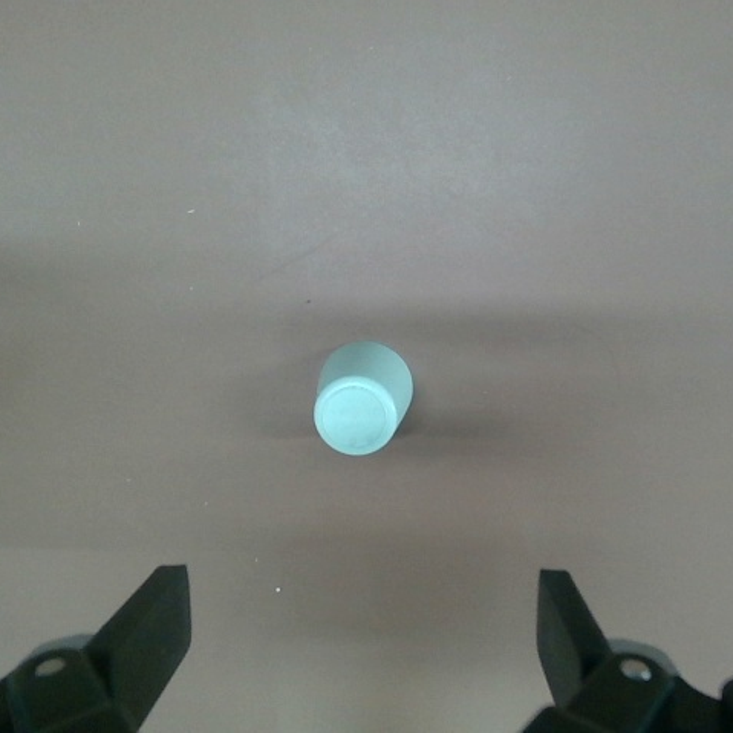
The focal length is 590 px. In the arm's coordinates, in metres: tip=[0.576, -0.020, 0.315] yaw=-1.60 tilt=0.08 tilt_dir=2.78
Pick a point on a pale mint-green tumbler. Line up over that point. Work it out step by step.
Pale mint-green tumbler: at (361, 398)
Where the gripper would land: (401, 373)
Gap right in the image ≈ -0.025 m
Gap up in the image ≈ -0.006 m
Image right, in the arm's axes = (cos(yaw), sin(yaw)) = (cos(-1.60), sin(-1.60)) = (-0.029, -1.000)
Image up, in the arm's axes = (-sin(yaw), cos(yaw)) = (1.000, -0.029)
Move = gap right * image right + gap up * image up = -0.025 * (-0.029, -1.000) + (-0.006) * (1.000, -0.029) = (-0.005, 0.025) m
Target = tip + move = (0.576, -0.020) + (-0.005, 0.025) = (0.571, 0.005) m
Distance to move = sqrt((-0.005)^2 + 0.025^2) = 0.025 m
Lined up before moving (within 0.02 m)? 0.025 >= 0.02, so no
